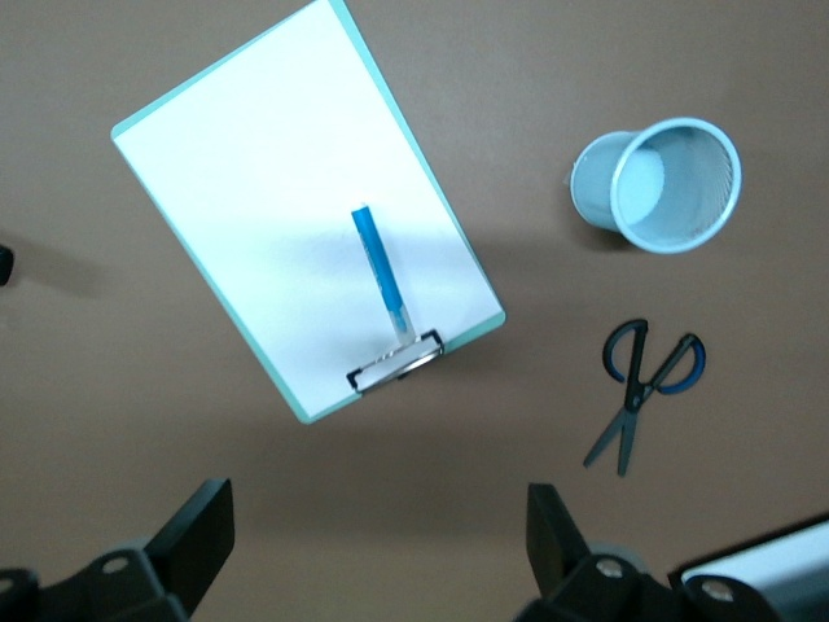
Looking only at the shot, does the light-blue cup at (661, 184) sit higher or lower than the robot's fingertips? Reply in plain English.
The light-blue cup at (661, 184) is higher in the shot.
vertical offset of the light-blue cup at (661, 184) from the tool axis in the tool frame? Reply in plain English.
The gripper's vertical error to the light-blue cup at (661, 184), expressed in its own frame, is 13.8 cm up.
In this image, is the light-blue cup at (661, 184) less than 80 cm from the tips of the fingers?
Yep.
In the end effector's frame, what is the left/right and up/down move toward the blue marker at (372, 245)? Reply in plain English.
To line the gripper up with the blue marker at (372, 245) in its own frame, it should move 2.5 cm left and 8.6 cm up.
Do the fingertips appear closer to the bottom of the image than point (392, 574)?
Nope.
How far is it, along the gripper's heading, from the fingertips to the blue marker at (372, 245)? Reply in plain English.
Measured along the approach axis, the fingertips are short of the blue marker at (372, 245) by 27.7 cm.
